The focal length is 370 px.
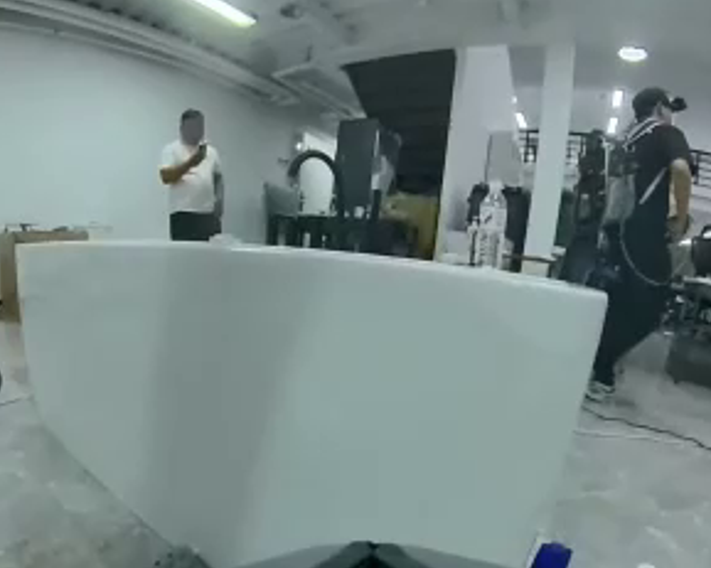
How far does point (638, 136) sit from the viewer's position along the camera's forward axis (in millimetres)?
1380

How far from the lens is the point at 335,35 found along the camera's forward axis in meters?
3.271

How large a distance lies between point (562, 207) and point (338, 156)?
2.196 metres

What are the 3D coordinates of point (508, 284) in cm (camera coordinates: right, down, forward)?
(10.6, -0.3, 24.9)

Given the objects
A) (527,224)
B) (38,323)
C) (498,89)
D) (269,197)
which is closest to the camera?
(38,323)

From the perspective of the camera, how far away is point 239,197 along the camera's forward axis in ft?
15.211

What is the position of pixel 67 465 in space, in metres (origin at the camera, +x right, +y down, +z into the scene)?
(-0.726, 0.408, 0.725)

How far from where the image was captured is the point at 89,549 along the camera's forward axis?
0.493 m

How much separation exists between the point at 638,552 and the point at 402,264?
85.4 cm

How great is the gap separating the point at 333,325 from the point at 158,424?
370 mm

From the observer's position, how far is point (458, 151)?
134.18 inches

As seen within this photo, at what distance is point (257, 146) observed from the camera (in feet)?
15.464

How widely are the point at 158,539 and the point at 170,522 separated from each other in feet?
0.264

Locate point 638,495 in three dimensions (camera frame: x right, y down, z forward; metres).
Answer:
(0.792, 0.554, 0.753)

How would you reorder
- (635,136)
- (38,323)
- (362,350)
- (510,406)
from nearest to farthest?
(510,406) < (362,350) < (38,323) < (635,136)

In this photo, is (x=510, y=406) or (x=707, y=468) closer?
(x=510, y=406)

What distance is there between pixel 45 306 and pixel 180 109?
3841 mm

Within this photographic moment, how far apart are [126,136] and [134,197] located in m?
0.616

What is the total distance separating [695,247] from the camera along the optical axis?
2.744 meters

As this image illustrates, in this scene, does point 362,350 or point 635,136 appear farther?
point 635,136

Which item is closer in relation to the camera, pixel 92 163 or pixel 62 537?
pixel 62 537

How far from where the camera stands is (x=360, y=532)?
33.3 cm

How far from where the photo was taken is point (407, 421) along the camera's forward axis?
0.299m
